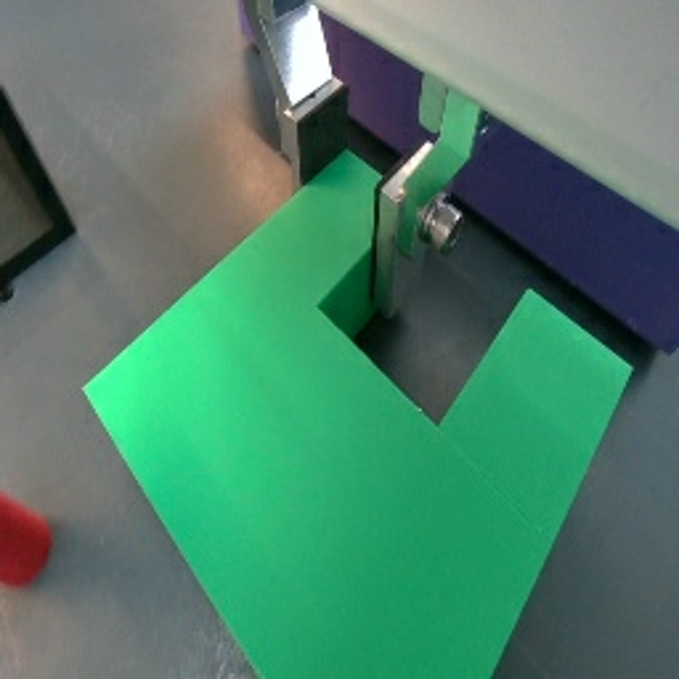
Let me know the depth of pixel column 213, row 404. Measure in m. Around 0.111 m.
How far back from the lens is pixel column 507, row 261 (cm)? It's about 16.7 cm away.
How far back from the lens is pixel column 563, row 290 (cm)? Roughly 16.1 cm.
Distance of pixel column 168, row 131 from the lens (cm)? Maybe 19.8 cm.
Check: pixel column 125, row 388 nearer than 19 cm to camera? Yes
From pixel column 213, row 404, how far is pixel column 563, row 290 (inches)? Best guess: 5.3 in.
